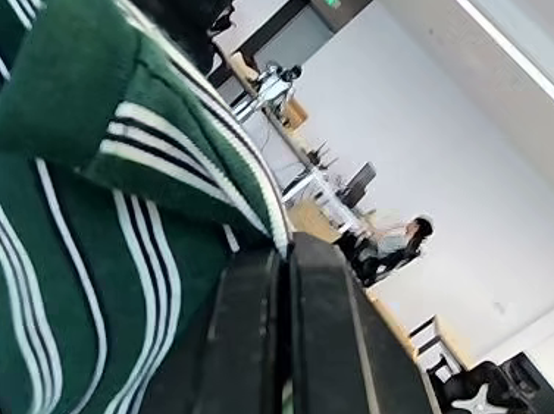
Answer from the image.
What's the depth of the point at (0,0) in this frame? 0.094 m
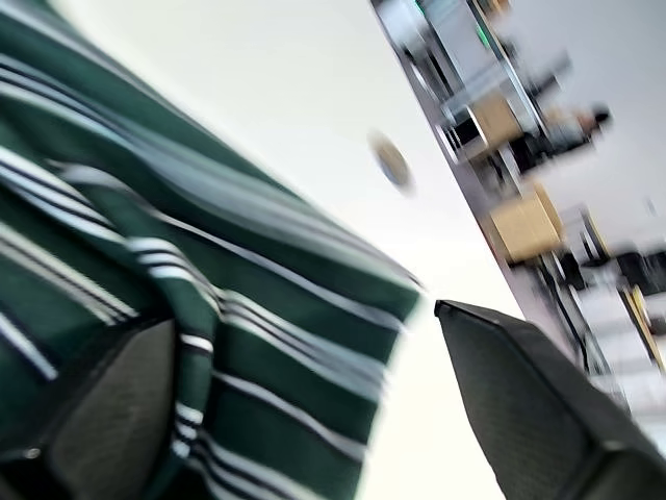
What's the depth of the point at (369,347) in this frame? 0.112 m
